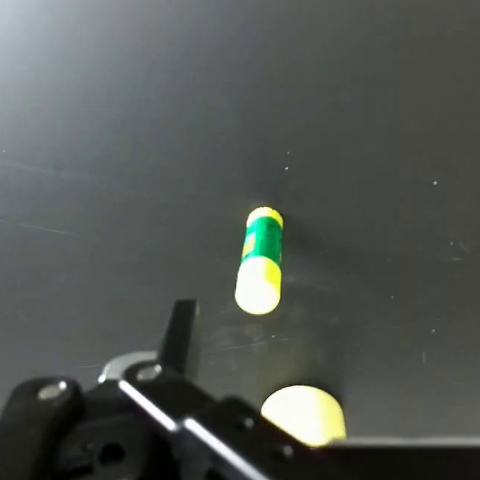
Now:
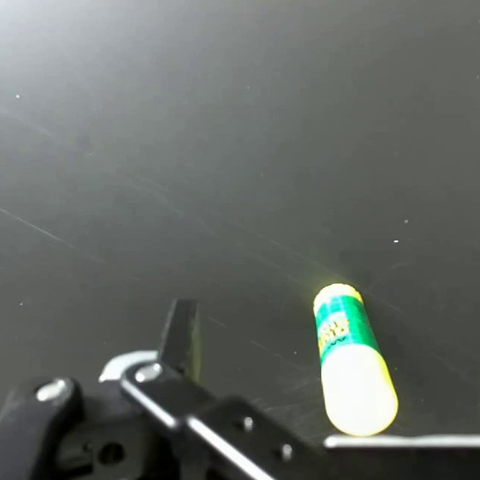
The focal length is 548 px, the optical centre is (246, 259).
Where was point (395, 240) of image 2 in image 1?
[283, 166]
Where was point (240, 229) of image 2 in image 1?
[175, 190]
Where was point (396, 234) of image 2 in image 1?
[282, 162]
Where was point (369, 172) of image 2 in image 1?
[246, 125]
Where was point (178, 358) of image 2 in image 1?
on the gripper
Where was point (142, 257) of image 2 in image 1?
[121, 227]
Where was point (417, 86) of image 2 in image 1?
[256, 57]
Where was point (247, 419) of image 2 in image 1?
on the gripper
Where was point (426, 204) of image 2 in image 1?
[294, 135]
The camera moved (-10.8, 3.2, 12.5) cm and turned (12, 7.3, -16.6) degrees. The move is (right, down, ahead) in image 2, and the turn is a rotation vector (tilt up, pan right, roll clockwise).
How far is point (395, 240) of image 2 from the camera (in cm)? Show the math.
Match in image 1: (283, 166)
Lens distortion: small
With the camera's turn undone = (283, 166) rotated by (-12, -7.3, 16.6) degrees = (222, 284)
Disparity in x = 222 - 395 = -173 px
Pixels from centre = 222 - 246 = -24 px
Depth = (focal length * move right - pixels from centre * move ahead) / disparity = (548 * (-10.8) - (-24) * 12.5) / (-173) = (-5918.4 - (-300)) / (-173) = -5618.4 / (-173) = 32.5 cm
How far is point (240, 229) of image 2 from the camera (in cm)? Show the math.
Match in image 1: (175, 190)
Lens distortion: small
With the camera's turn undone = (175, 190) rotated by (-12, -7.3, 16.6) degrees = (111, 276)
Disparity in x = 111 - 240 = -129 px
Pixels from centre = 111 - 246 = -135 px
Depth = (focal length * move right - pixels from centre * move ahead) / disparity = (548 * (-10.8) - (-135) * 12.5) / (-129) = (-5918.4 - (-1687.5)) / (-129) = -4230.9 / (-129) = 32.8 cm
